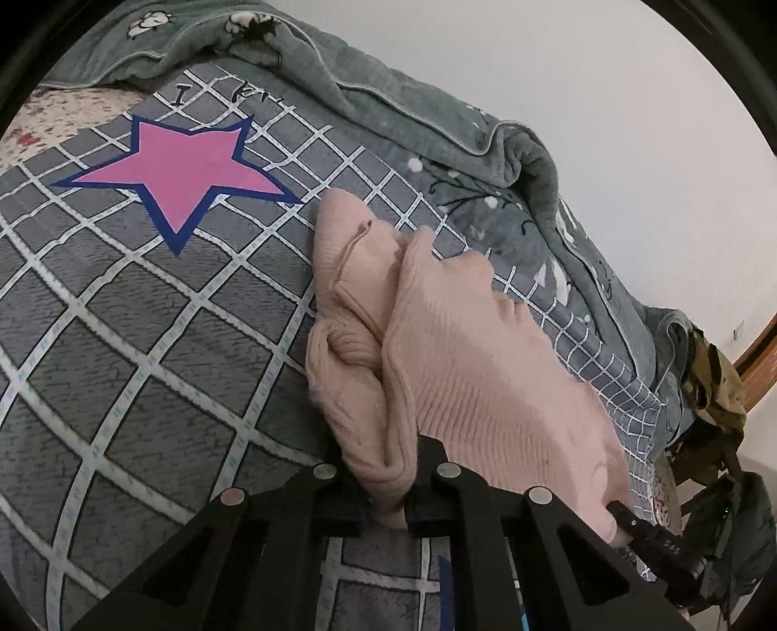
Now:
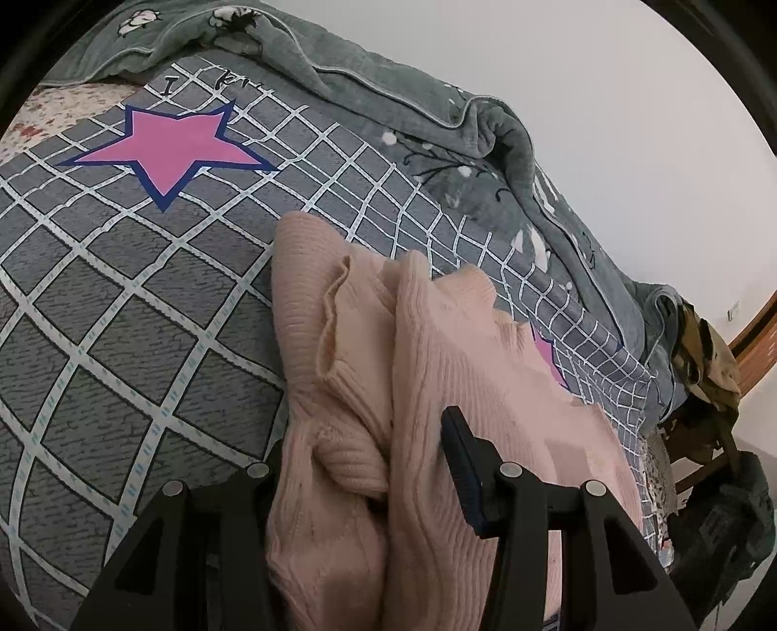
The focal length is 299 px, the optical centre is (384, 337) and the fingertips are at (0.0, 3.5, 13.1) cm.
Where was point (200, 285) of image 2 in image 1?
[231, 358]
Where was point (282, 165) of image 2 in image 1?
[306, 197]
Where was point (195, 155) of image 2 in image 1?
[211, 179]
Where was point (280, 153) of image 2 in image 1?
[303, 181]
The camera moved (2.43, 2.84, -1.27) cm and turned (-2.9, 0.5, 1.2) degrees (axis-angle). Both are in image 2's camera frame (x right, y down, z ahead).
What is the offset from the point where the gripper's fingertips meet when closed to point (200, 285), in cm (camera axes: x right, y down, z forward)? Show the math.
In image 1: (231, 358)
Lens distortion: too large to triangulate
Estimated depth ≈ 11.7 cm
Right of the camera ≈ -8.4 cm
Down from the camera ≈ -2.4 cm
From the fingertips = (right, down, depth) − fingertips = (-8.4, -2.4, 11.7) − (0.0, 3.5, 13.1) = (-8.4, -5.9, -1.4) cm
Would closing now pinch that exact spot? no
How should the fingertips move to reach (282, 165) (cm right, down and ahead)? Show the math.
In image 1: (306, 197)
Lens distortion: too large to triangulate
Estimated depth ≈ 22.0 cm
Right of the camera ≈ -8.9 cm
Down from the camera ≈ -15.1 cm
From the fingertips = (right, down, depth) − fingertips = (-8.9, -15.1, 22.0) − (0.0, 3.5, 13.1) = (-8.9, -18.6, 8.9) cm
Would closing now pinch that exact spot? no
